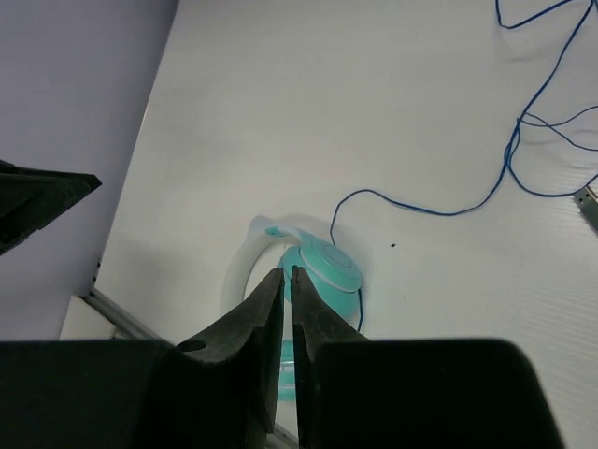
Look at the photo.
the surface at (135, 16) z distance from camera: 723 millimeters.
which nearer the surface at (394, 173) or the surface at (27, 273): The surface at (394, 173).
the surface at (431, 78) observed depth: 373 millimeters.
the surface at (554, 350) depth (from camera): 273 millimeters.
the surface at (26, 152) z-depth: 639 millimeters.
